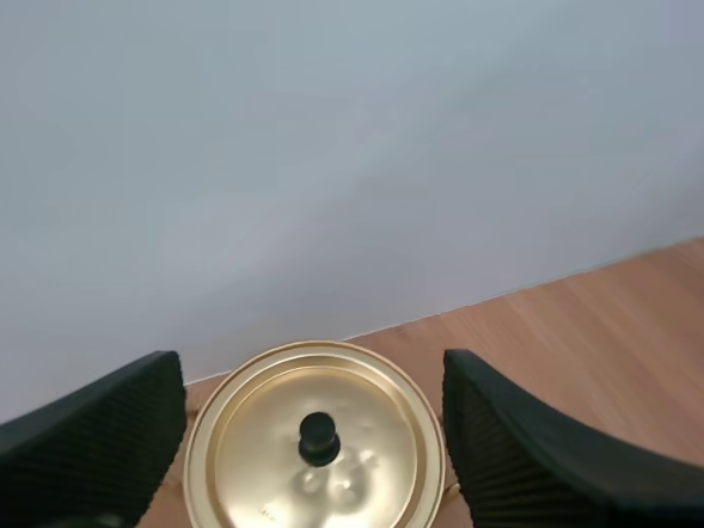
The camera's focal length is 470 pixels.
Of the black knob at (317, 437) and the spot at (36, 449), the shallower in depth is the spot at (36, 449).
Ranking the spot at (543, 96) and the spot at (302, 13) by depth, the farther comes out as the spot at (543, 96).
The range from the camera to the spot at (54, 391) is 368 millimetres.
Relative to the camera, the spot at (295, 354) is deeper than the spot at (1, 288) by 71 millimetres.
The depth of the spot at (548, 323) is 494 millimetres.
